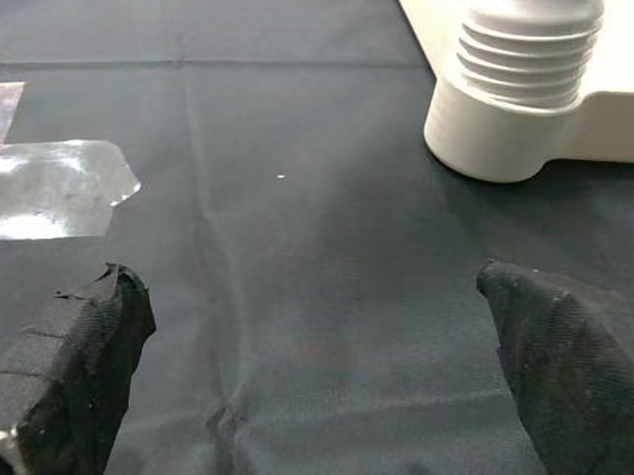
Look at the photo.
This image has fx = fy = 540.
The spot at (54,87) has a depth from the camera of 247 millimeters.
The spot at (456,75) lies at roughly 207 millimeters from the camera.
The estimated depth of the spot at (605,461) from the camera is 71 millimeters.
Seen from the camera, the spot at (82,103) lies at a depth of 240 millimeters.
Seen from the camera, the spot at (253,167) lies at a depth of 219 millimeters.
